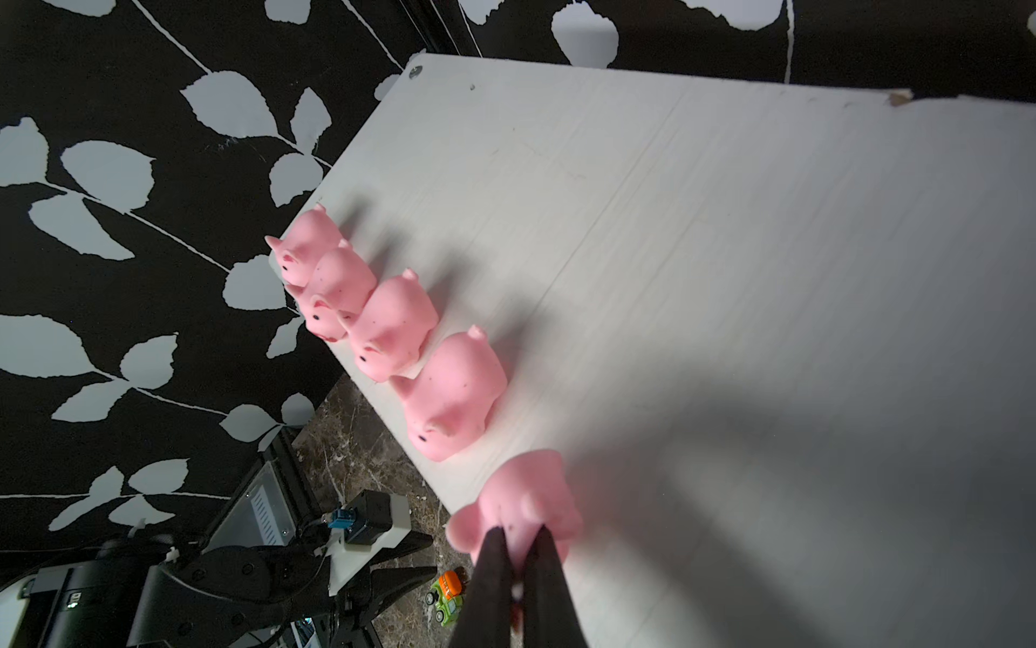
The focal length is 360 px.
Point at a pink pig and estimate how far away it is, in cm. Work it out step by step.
Pixel: (448, 399)
Edge pixels: (407, 421), (501, 366)
Size in the image = sqrt((501 - 407)**2 + (421 - 366)**2) = 109 px
Actual size ~ 3.8 cm
Distance from the camera = focal length * actual size / size in the image = 360 * 3.8 / 109 = 12.6 cm
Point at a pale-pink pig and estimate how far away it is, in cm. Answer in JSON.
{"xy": [332, 298], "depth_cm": 18.6}
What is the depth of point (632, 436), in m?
0.118
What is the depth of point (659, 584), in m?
0.101
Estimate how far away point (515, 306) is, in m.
0.158
